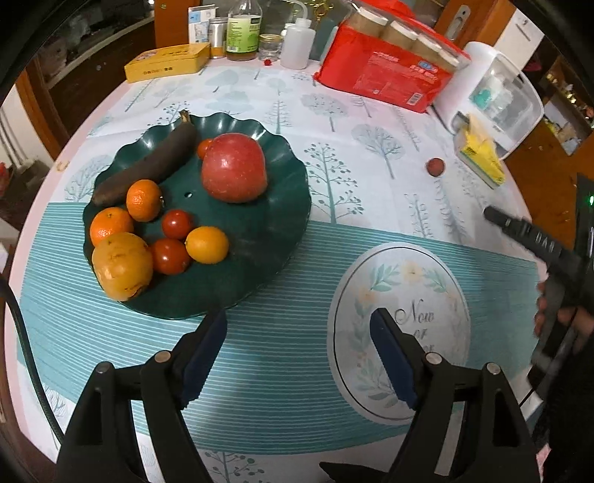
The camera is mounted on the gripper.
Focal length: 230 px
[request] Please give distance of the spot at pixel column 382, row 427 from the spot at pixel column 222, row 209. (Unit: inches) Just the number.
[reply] 10.6
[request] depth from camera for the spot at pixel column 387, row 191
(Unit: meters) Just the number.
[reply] 0.276
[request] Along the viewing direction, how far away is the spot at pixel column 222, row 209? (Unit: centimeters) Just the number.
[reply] 21.2
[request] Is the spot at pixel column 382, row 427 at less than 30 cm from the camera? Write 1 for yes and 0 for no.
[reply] 1
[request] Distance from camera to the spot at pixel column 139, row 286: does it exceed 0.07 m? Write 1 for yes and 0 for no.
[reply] 1
